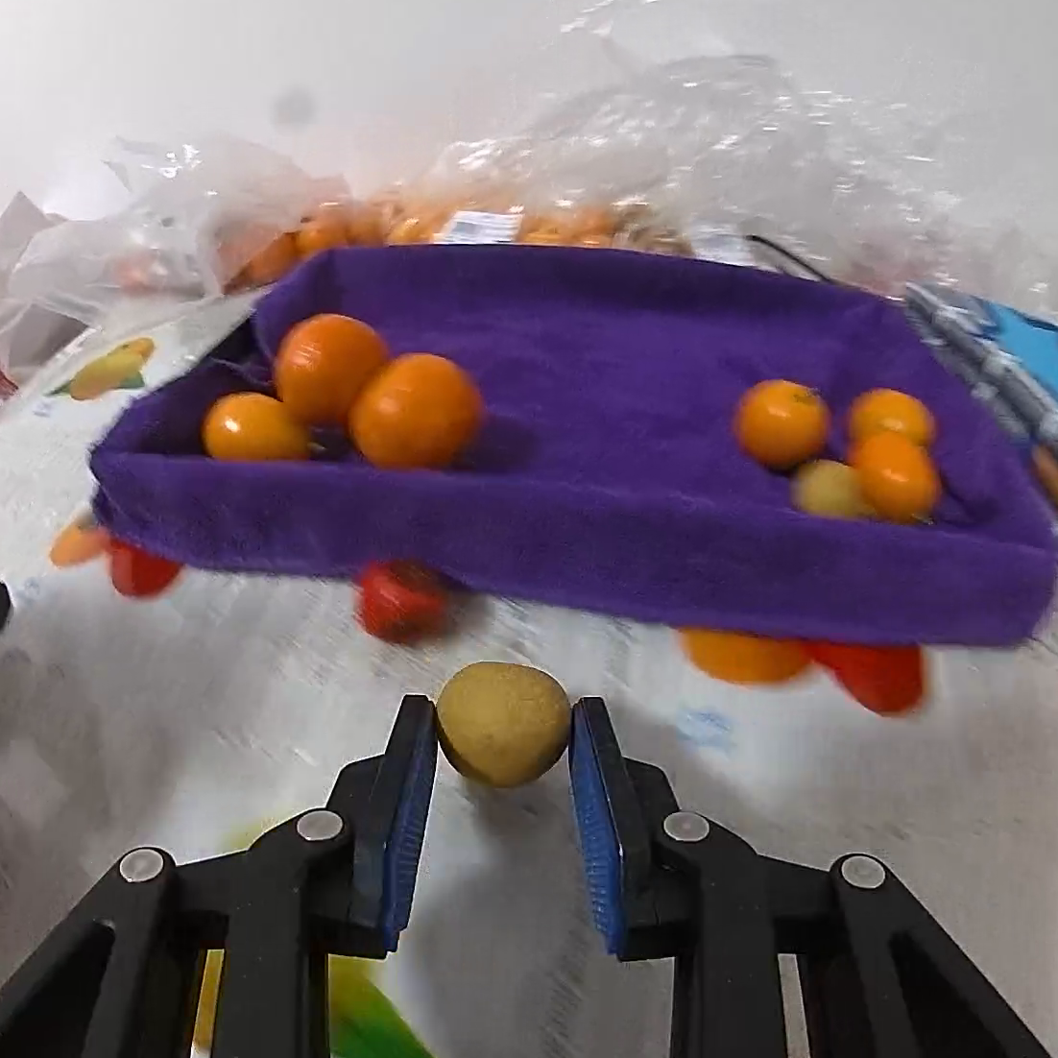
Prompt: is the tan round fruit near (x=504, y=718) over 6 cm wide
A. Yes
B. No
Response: B

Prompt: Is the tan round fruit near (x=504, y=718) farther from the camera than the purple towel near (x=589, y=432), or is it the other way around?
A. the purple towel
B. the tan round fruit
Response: A

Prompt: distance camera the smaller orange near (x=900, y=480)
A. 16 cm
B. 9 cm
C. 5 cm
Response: A

